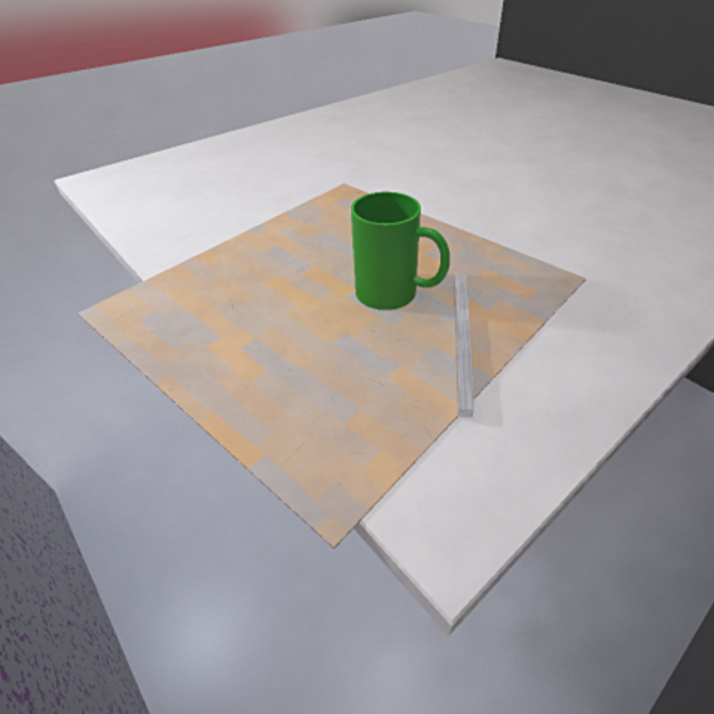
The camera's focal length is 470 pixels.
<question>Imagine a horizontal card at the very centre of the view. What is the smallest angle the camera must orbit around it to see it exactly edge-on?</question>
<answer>roughly 45 degrees</answer>
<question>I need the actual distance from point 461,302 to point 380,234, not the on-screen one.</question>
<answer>roughly 4.8 in</answer>
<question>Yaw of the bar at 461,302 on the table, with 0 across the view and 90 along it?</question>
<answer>roughly 82 degrees</answer>
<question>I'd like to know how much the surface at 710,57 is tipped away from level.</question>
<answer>roughly 90 degrees</answer>
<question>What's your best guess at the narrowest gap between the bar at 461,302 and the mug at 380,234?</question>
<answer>roughly 1.0 in</answer>
